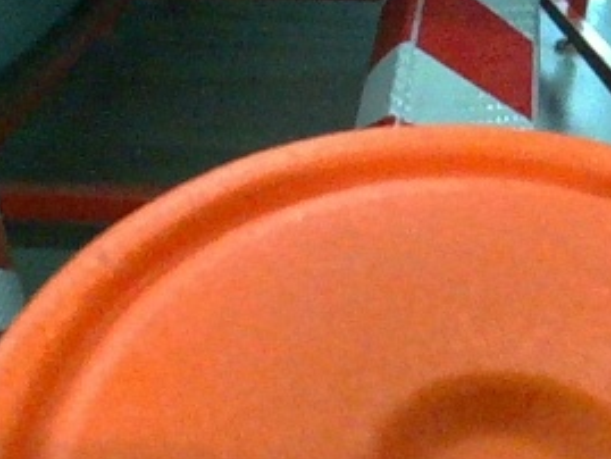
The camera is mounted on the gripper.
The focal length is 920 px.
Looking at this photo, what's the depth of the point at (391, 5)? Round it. 83 centimeters
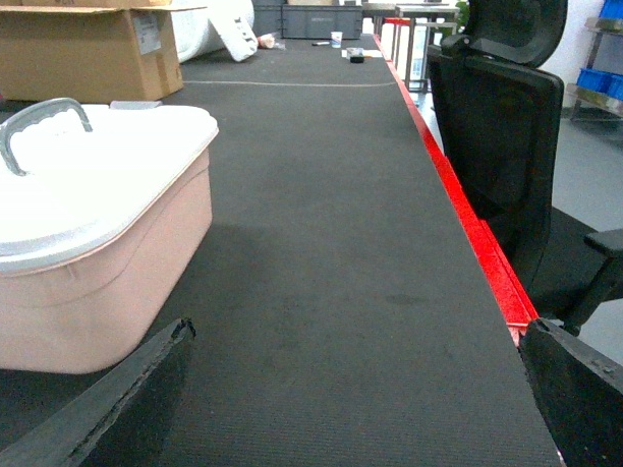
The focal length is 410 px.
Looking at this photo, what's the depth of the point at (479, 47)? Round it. 84 centimeters
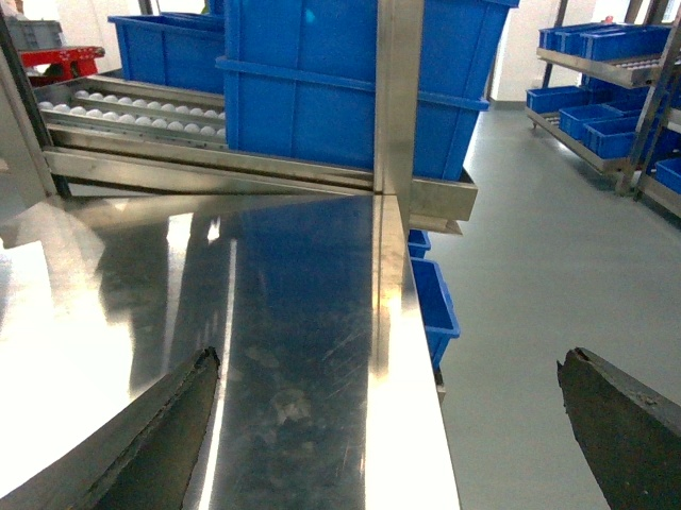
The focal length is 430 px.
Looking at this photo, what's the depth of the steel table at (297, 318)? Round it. 45 centimeters
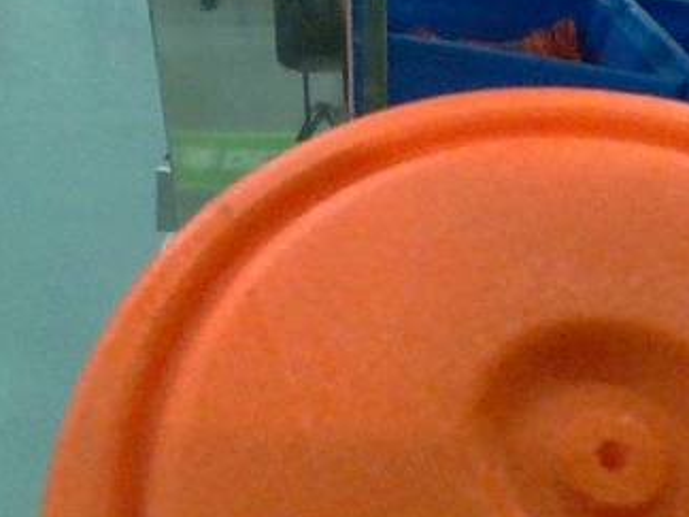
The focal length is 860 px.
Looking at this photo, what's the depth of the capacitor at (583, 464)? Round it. 7 centimeters
